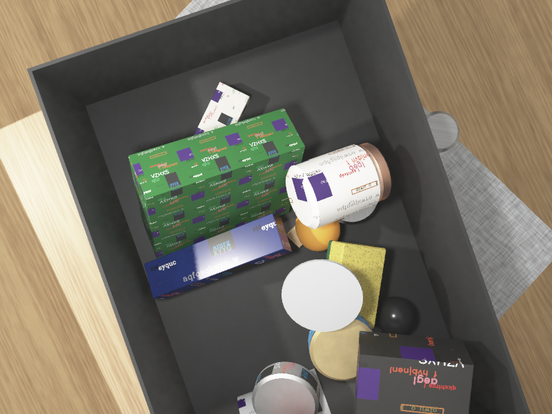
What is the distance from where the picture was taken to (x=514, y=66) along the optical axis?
1655mm

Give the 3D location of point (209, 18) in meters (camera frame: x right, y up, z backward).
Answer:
(-0.076, 0.216, -0.688)

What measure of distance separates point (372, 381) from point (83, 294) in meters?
0.443

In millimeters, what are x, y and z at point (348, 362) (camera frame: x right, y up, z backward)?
(90, -195, -753)

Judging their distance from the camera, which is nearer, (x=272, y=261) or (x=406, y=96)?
(x=406, y=96)

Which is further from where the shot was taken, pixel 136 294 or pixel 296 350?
pixel 296 350

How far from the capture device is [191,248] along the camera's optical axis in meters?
0.787

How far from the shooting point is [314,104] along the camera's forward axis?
0.888 meters

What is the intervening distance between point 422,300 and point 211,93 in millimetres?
438

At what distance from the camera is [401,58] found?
2.220 feet

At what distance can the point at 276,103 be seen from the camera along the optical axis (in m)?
0.886

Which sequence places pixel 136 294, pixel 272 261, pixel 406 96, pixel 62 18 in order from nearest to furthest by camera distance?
pixel 406 96 → pixel 136 294 → pixel 272 261 → pixel 62 18

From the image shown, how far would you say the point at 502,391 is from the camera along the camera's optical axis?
73.8 centimetres

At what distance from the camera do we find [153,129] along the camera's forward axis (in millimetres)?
877

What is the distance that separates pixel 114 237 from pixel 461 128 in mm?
1163

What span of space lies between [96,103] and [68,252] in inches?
8.72

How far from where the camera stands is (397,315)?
0.836 metres

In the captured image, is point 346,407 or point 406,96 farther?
point 346,407

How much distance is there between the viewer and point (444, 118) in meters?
0.764

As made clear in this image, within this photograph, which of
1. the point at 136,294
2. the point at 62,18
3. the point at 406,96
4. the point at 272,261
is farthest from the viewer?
the point at 62,18

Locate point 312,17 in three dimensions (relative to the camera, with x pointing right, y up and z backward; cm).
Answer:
(5.0, 26.3, -83.2)

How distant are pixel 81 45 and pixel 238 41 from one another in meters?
0.933

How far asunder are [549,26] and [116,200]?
4.474ft
